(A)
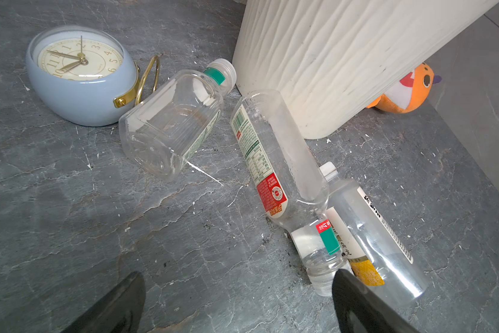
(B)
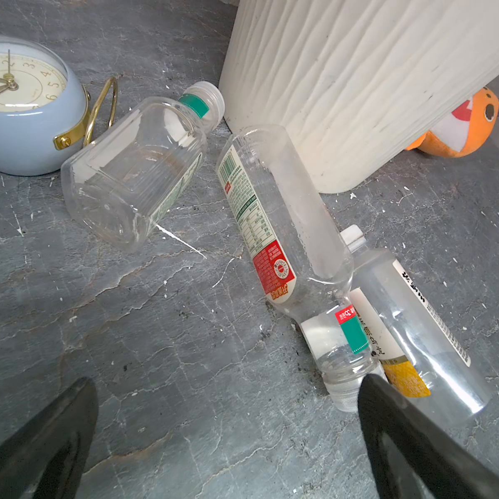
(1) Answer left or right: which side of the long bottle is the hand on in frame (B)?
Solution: Right.
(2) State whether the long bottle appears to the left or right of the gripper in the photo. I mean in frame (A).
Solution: Left.
